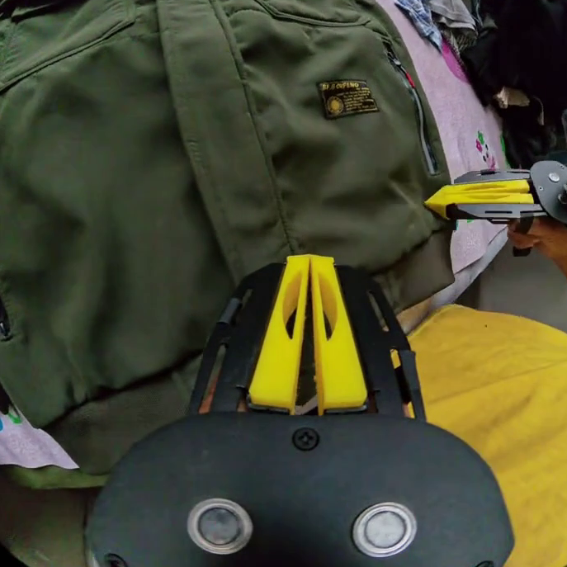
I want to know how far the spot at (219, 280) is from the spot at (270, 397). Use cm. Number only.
9
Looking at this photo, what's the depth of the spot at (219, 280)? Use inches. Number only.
6
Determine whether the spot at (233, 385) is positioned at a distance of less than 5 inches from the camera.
Yes.
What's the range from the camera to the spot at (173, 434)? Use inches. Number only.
2
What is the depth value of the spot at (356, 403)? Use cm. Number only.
6
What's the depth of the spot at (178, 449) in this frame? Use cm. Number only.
5
